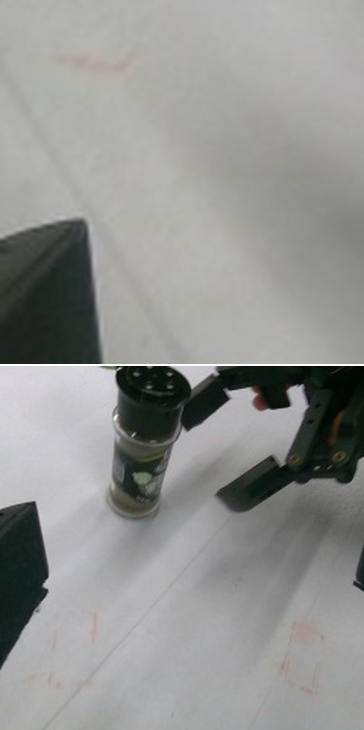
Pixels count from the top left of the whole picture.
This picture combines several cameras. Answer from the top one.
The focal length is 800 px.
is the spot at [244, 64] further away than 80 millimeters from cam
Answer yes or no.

Yes.

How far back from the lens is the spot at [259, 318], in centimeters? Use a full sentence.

The estimated depth of the spot at [259, 318] from the camera is 15.7 centimeters.

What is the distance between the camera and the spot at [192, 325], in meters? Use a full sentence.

The z-distance from the camera to the spot at [192, 325] is 0.161 meters.

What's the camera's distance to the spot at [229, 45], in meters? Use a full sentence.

The spot at [229, 45] has a depth from the camera of 0.193 meters.

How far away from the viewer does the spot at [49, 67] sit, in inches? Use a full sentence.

In this image, the depth of the spot at [49, 67] is roughly 8.1 inches.

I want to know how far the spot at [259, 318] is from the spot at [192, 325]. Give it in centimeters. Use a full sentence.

Measured in 3D, the distance from the spot at [259, 318] to the spot at [192, 325] is 1.3 centimeters.

